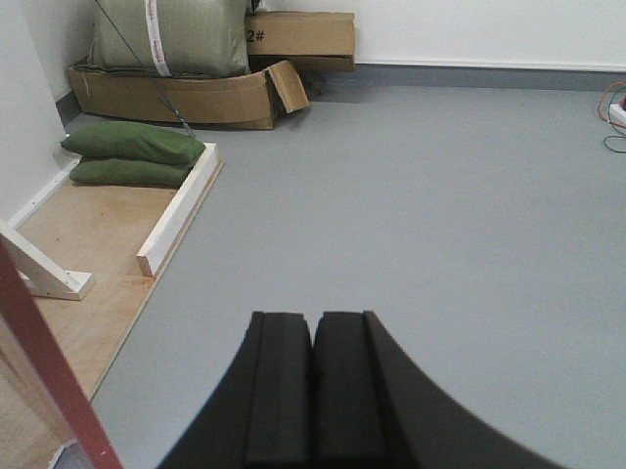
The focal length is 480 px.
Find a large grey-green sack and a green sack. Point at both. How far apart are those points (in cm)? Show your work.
Large grey-green sack: pixel (202, 31), depth ≈ 193.7 cm
Green sack: pixel (111, 139), depth ≈ 173.5 cm
Difference in the image plane ≈ 53.9 cm
Depth difference = 193.7 - 173.5 = 20.2 cm
Total distance = sqrt(difference in the image plane^2 + depth difference^2) = sqrt(53.9^2 + 20.2^2) = 57.6 cm
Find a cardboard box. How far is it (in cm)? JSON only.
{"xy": [248, 102], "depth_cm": 208.3}
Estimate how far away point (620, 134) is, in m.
2.083
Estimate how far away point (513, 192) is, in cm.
174.9
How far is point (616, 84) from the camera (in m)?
2.386
